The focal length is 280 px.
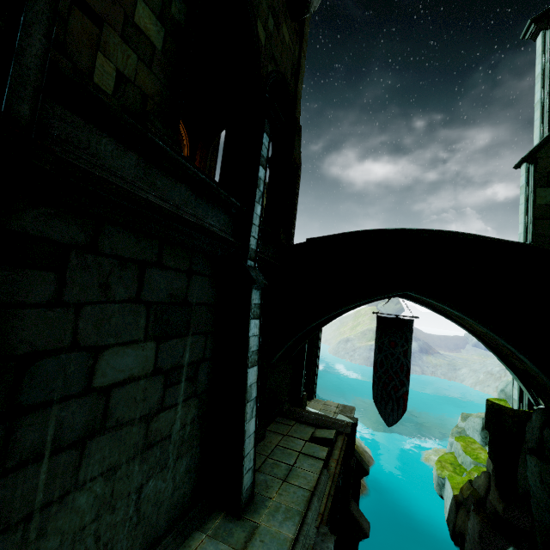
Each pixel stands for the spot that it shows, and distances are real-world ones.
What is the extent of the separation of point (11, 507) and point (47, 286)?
2.34 metres

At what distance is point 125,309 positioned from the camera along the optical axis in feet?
13.2

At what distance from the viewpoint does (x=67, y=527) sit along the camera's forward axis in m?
3.46

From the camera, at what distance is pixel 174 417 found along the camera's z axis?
5.21 meters

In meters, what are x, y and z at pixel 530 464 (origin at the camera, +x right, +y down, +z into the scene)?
(5.60, 4.15, 6.02)

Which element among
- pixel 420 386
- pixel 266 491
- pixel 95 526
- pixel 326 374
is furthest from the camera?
pixel 326 374

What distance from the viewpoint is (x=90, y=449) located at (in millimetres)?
3678

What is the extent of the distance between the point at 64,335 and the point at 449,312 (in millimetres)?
11809

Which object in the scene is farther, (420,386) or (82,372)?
(420,386)

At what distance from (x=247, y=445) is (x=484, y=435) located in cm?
1924

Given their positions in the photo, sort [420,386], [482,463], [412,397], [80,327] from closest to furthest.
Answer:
[80,327], [482,463], [412,397], [420,386]

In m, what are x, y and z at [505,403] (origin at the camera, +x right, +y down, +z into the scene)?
(8.71, 4.85, 10.38)

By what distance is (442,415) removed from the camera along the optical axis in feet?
133

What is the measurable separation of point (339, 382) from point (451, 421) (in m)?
17.8

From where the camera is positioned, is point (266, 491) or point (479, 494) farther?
point (479, 494)

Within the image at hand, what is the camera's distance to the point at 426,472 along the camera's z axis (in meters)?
20.0

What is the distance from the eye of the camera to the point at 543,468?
5.67 m

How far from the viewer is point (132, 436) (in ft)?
14.2

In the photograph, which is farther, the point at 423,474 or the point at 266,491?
the point at 423,474

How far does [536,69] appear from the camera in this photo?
12164mm

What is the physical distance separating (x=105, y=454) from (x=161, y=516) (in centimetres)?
229

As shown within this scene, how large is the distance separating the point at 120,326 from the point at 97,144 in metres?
2.43

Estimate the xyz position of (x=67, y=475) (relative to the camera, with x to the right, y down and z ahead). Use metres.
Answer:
(-2.58, 2.49, 3.42)
